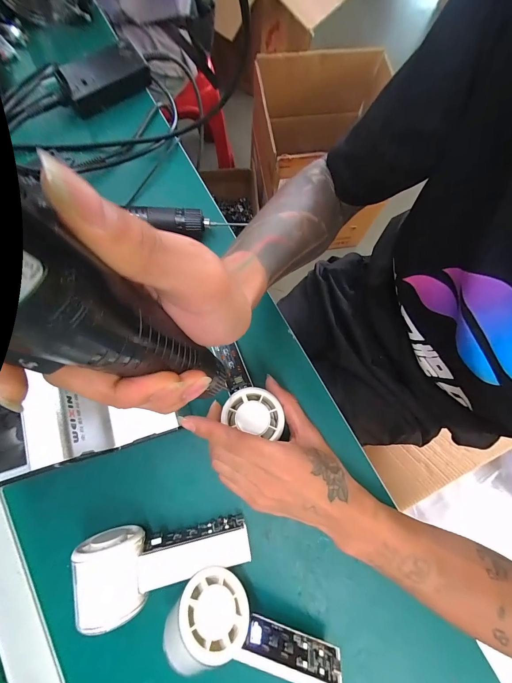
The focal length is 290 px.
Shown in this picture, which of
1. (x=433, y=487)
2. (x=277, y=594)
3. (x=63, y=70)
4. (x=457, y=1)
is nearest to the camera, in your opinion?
(x=457, y=1)

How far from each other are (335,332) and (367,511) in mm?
258

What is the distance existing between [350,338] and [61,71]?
545 millimetres

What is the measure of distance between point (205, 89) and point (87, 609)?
1125 millimetres

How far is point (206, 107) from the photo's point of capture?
0.912 metres

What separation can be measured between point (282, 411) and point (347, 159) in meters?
0.240

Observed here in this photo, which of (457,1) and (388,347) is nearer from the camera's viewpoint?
(457,1)

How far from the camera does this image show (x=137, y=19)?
652 mm

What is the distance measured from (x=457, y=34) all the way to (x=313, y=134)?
1128mm

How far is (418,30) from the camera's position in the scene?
71.55 inches

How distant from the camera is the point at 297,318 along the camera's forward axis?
18.42 inches

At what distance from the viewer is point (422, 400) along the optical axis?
405 millimetres

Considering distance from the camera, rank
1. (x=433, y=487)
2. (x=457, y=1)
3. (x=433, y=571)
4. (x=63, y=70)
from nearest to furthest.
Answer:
(x=457, y=1)
(x=433, y=571)
(x=63, y=70)
(x=433, y=487)

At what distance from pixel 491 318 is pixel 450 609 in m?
0.252

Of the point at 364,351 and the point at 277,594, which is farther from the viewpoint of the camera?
the point at 364,351

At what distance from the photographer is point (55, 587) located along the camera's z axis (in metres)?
0.284

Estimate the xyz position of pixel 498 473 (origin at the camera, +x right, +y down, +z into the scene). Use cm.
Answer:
(57.8, 31.5, 69.8)

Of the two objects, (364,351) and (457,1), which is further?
(364,351)

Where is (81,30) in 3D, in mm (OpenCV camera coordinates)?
(-271, -481, 454)

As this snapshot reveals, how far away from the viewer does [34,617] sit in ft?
0.898

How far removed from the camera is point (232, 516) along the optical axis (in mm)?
297

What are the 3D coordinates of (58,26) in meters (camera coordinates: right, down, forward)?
(-0.301, -0.481, 0.447)

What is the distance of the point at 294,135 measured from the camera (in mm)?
1120
